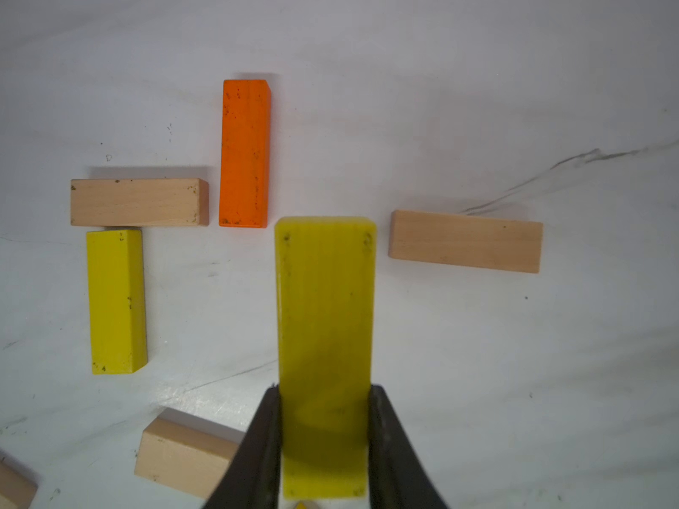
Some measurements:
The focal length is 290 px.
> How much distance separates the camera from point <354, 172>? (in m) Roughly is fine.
0.19m or so.
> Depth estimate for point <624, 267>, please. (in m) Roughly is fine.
Estimated at 0.20m.
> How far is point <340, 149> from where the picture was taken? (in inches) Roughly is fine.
Depth: 8in.
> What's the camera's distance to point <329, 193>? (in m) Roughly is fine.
Depth: 0.19m.
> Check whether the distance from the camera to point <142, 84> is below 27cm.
yep
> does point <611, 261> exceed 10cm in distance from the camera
yep
